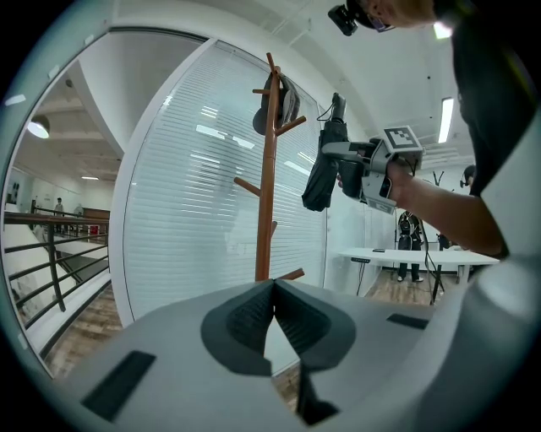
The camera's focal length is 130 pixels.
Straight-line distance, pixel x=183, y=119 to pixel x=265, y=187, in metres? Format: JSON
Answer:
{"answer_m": 0.48}
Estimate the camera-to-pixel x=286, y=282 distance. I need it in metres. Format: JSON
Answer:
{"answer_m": 0.10}
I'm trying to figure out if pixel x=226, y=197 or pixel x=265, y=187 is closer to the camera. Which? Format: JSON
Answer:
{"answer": "pixel x=265, y=187"}
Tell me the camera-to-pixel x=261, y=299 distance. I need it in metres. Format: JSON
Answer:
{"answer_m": 0.09}
